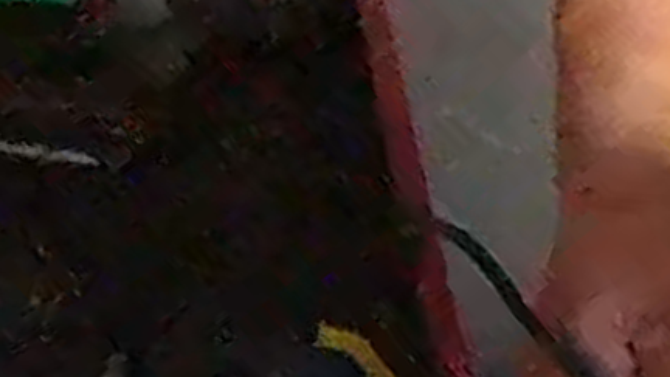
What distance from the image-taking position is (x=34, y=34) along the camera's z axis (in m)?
0.478

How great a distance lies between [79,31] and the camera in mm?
479

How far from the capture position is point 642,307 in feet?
1.082

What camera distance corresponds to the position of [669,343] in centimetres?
32.6

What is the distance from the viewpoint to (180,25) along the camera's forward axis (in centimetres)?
48.1

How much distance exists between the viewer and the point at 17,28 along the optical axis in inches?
18.87

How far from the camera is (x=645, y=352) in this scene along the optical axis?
32.7 centimetres

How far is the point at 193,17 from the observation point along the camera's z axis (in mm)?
482

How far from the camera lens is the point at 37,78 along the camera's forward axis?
47.4cm
